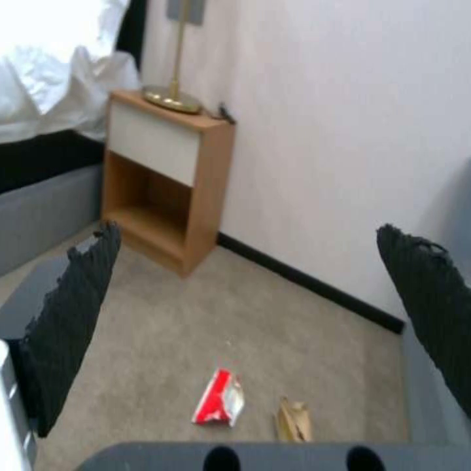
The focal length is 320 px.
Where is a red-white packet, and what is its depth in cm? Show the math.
Position in the image: (218, 398)
Edge pixels: (203, 392), (241, 412)
Span in the image = sqrt((241 - 203)^2 + (412 - 392)^2) = 43 px
Physical span: about 10.4 cm
Depth = focal length * physical span / span in the image = 320 * 10.4 / 43 = 77.4 cm
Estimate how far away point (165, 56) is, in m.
1.381
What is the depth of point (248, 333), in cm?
106.2
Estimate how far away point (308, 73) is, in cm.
120.4
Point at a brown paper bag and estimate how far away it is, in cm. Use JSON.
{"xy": [293, 419], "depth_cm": 77.3}
